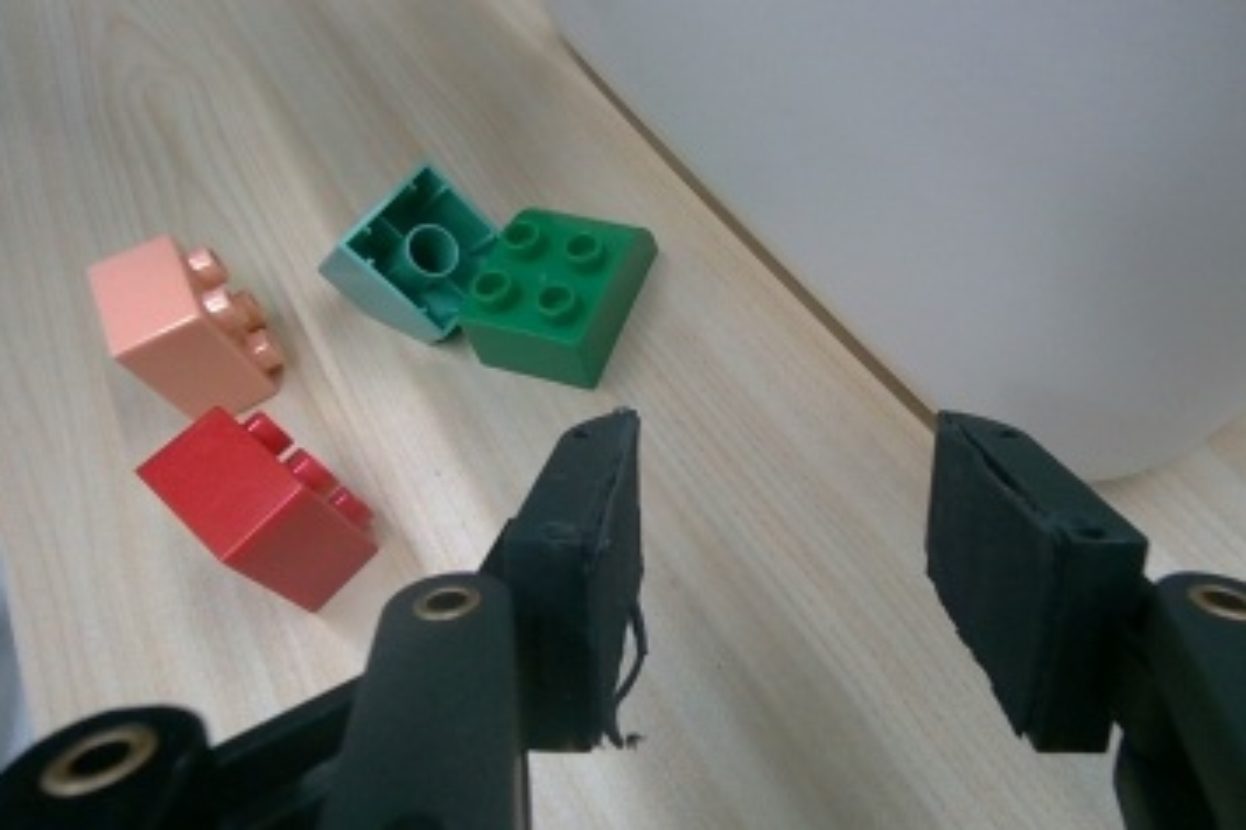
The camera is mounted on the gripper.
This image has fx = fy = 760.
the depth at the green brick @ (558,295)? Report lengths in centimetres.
17.6cm
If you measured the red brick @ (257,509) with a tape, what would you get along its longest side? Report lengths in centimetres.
4.2cm
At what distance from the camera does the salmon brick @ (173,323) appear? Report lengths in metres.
0.163m
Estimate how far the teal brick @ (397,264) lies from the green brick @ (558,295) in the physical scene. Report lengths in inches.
1.8in
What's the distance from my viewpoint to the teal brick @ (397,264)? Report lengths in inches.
7.5in
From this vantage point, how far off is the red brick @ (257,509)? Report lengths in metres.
0.139m
